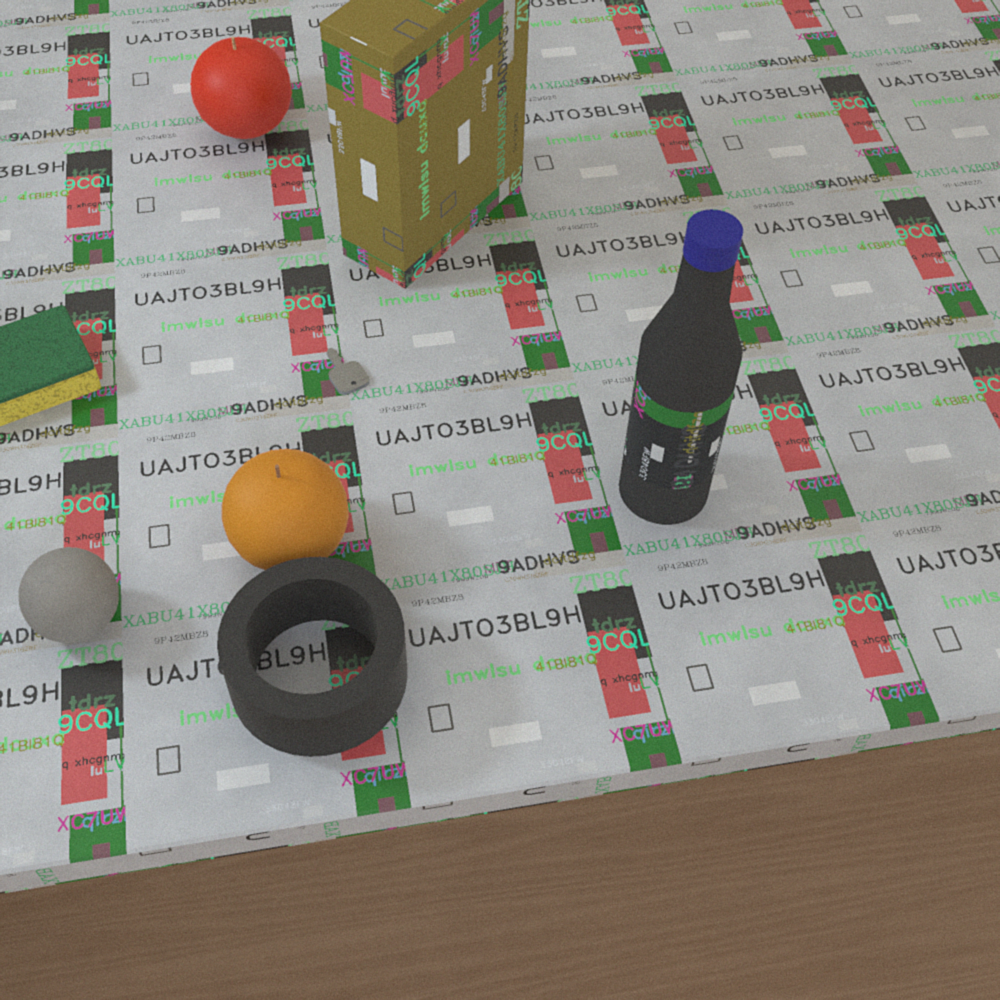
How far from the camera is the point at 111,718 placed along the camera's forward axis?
2.588ft

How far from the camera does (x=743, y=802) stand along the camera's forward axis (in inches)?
65.83

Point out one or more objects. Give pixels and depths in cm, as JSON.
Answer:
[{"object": "ball", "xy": [68, 595], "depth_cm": 77.7}]

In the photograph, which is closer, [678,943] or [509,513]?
[509,513]

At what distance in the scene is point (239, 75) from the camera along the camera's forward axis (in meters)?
1.038

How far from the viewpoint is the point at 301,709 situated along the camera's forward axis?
0.742 meters

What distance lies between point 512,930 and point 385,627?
35.91 inches

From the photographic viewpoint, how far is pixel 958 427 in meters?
0.931

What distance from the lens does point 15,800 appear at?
2.486ft

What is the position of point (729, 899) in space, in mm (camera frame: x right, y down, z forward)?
(274, 476, 1600)

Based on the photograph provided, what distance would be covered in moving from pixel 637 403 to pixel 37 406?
1.356 ft

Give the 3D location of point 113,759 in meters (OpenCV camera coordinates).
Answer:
(-0.223, 0.150, 0.774)

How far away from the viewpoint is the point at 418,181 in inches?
36.84

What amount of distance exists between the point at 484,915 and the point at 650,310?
2.867ft

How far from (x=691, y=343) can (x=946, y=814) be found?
1127 mm

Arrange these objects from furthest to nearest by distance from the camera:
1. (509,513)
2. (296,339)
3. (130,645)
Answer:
(296,339)
(509,513)
(130,645)

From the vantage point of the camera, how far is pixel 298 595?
80.3cm
